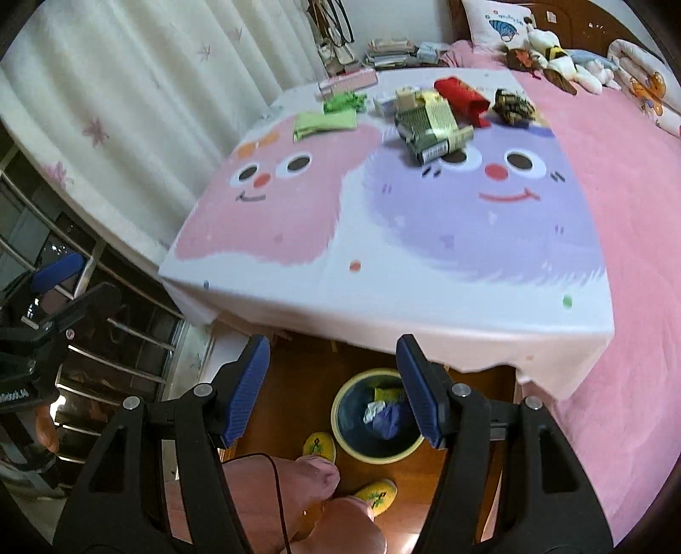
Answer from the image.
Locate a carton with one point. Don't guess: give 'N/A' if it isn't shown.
x=430, y=124
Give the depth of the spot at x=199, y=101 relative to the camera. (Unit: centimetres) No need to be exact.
50
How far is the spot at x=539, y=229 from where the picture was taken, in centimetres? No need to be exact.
22
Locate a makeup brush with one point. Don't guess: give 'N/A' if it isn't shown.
N/A
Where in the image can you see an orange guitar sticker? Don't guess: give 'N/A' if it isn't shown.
N/A
